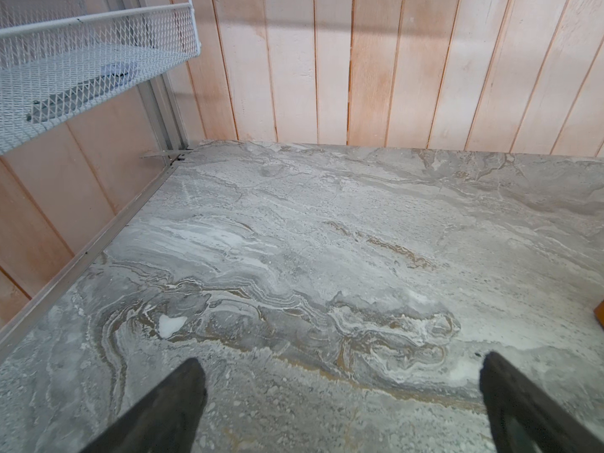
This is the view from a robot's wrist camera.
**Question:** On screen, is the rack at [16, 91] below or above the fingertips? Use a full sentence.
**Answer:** In the image, the rack at [16, 91] is above the fingertips.

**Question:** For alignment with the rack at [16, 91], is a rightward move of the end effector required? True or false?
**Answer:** false

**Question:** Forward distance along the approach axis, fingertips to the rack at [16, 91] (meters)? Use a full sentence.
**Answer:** Along where the gripper points, the separation between its tips and the rack at [16, 91] is 0.126 meters.

